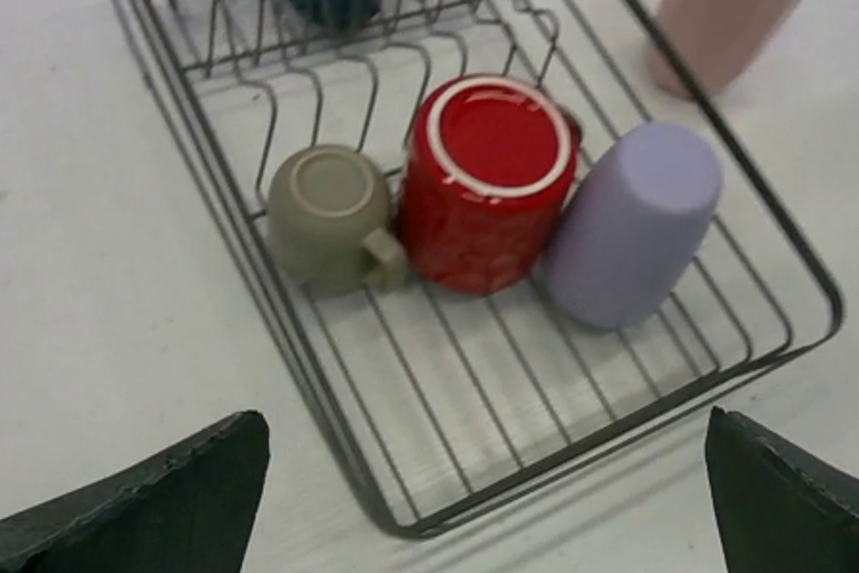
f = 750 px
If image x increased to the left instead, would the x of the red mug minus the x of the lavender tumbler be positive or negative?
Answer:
positive
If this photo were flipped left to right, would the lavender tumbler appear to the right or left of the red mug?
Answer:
left
